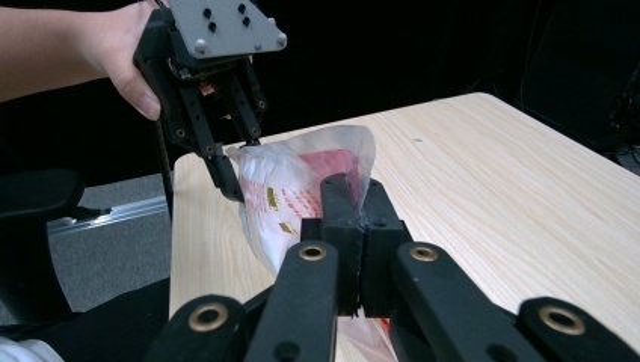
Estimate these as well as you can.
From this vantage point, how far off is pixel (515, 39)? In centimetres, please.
127.0 centimetres.
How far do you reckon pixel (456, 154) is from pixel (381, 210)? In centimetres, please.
44.5 centimetres.
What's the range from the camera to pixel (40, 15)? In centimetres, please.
25.8 centimetres.
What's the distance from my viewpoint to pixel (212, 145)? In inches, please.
9.2 inches.
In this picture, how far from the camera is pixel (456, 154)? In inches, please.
19.3 inches.
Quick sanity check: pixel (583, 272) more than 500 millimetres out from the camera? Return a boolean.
False
